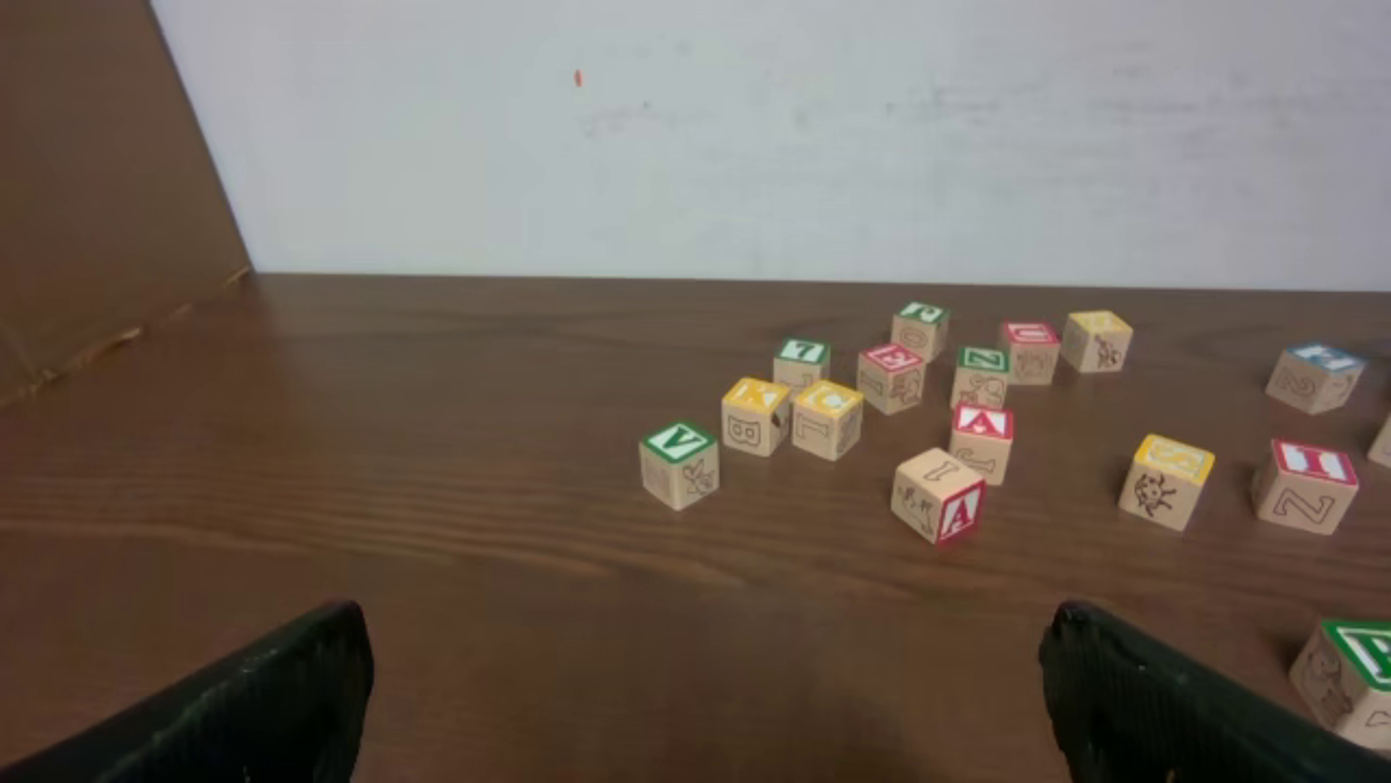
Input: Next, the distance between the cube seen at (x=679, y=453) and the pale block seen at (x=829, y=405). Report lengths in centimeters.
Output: 9.1
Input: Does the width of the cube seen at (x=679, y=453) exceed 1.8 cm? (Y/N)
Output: Y
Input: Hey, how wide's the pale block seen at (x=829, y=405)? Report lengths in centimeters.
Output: 3.8
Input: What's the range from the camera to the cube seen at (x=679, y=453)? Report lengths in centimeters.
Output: 35.6
